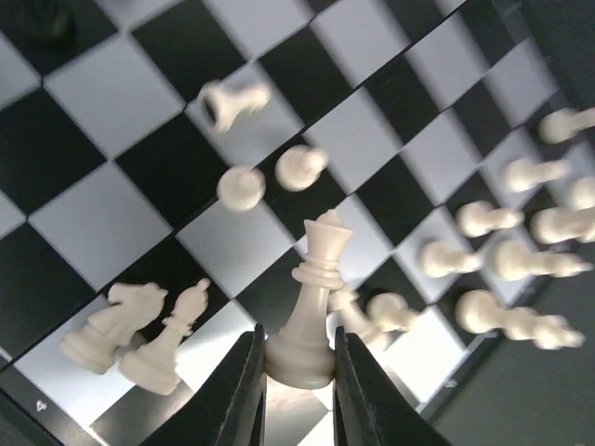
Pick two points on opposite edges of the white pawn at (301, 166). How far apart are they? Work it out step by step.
Real size ≈ 1.5 cm
Edge pixels: (286, 151), (315, 180)
Size in pixels = √((315 − 286)² + (180 − 151)²) = 41 px
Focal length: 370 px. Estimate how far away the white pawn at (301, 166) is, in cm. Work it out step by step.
Distance from the camera = focal length × real size ÷ size in pixels = 370 × 1.5 ÷ 41 = 13.5 cm
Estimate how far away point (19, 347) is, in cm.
11.5
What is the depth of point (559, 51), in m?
0.212
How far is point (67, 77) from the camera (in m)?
0.119
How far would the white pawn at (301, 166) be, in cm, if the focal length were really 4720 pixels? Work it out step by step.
Distance from the camera = focal length × real size ÷ size in pixels = 4720 × 1.5 ÷ 41 = 172.7 cm
